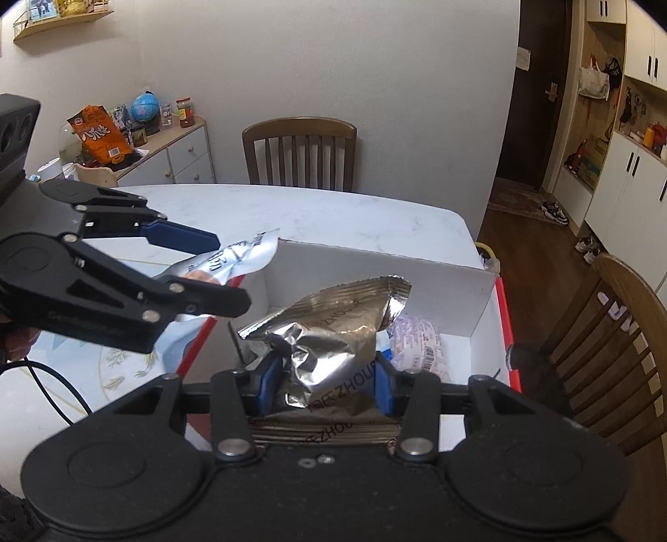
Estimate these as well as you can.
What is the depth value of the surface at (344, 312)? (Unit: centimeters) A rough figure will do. 14 centimeters
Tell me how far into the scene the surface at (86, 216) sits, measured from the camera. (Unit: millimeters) 133 millimeters
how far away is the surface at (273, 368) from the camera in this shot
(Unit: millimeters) 114 millimeters
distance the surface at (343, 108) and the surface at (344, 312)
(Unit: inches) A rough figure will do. 46 inches
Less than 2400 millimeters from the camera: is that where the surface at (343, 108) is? Yes
